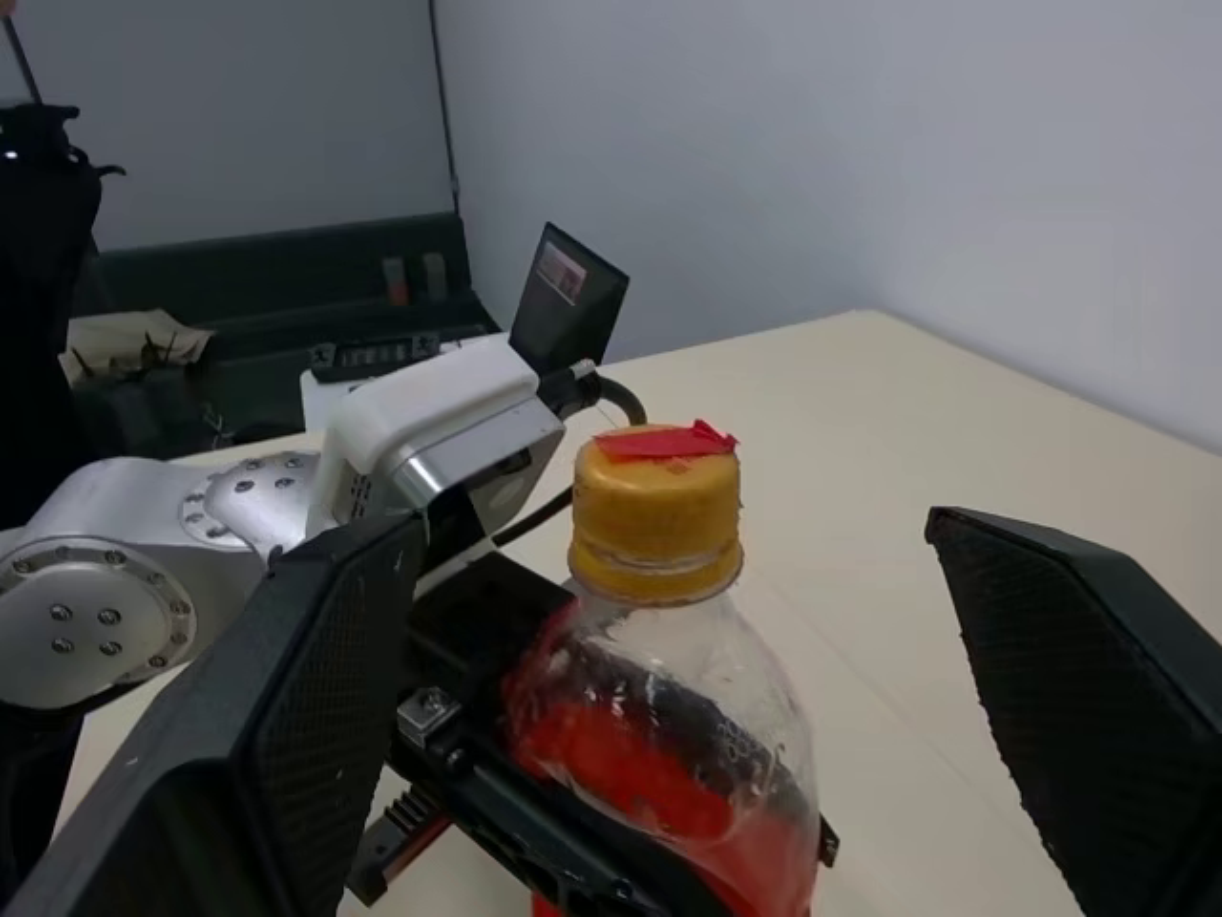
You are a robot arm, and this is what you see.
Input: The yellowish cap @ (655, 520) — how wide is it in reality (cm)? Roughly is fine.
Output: 3
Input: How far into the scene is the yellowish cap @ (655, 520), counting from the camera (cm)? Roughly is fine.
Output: 11
